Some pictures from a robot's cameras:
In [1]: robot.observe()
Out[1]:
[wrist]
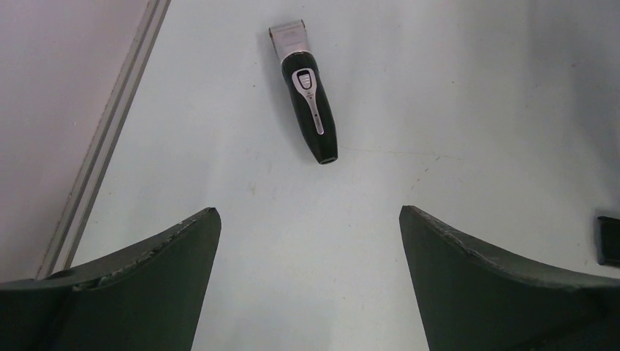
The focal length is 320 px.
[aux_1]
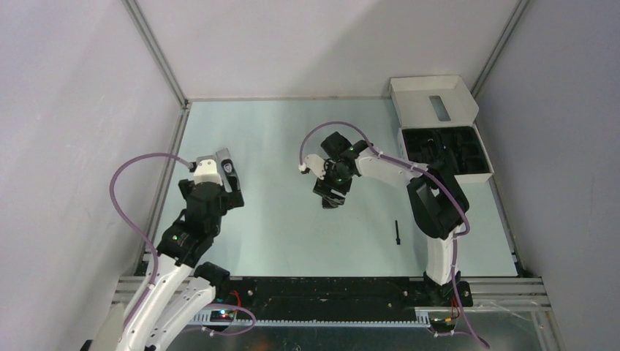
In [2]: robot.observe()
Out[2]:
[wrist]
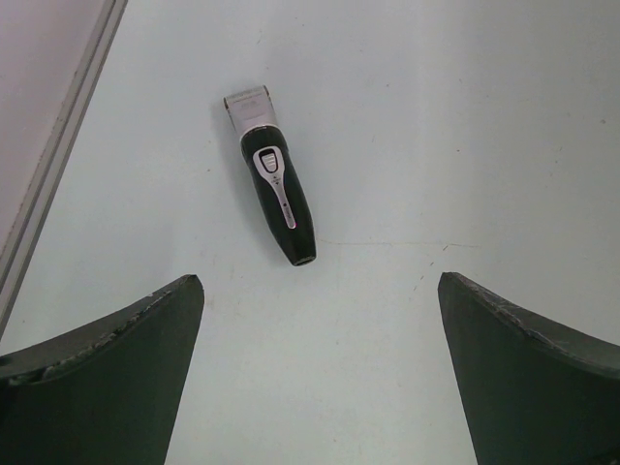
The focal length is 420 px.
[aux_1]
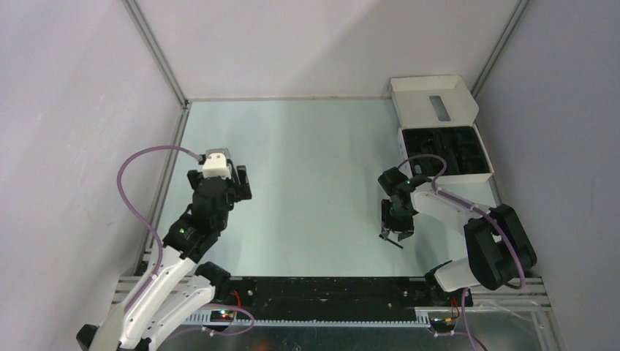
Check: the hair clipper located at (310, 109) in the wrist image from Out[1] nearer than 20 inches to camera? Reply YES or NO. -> YES
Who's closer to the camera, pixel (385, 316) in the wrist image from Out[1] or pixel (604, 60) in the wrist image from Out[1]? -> pixel (385, 316) in the wrist image from Out[1]
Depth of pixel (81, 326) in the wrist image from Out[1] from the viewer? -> 2.4 inches
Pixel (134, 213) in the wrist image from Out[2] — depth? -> 15.3 inches
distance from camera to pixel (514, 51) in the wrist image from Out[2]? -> 17.1 inches
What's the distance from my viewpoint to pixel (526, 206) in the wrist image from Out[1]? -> 12.9 inches
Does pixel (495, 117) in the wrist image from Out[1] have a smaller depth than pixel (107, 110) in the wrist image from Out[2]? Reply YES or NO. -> YES
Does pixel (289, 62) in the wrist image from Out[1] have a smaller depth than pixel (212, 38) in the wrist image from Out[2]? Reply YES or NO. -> YES
